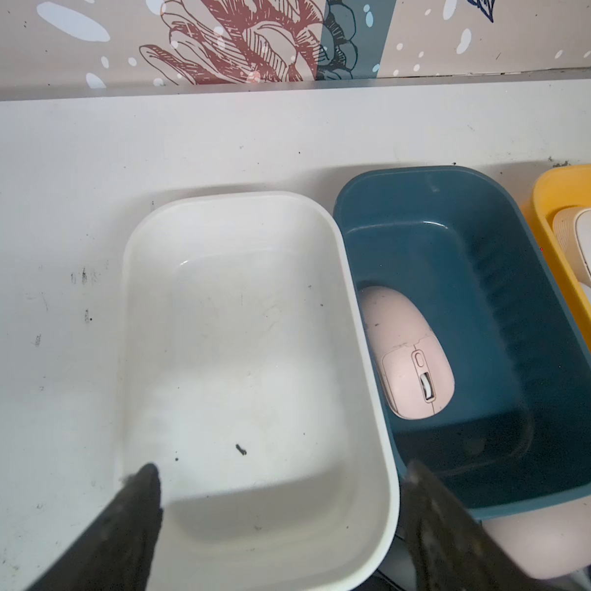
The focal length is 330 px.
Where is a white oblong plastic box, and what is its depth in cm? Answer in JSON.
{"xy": [254, 417], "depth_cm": 26.3}
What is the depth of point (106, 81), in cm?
41.3
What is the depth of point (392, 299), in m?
0.284
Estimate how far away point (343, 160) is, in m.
0.378
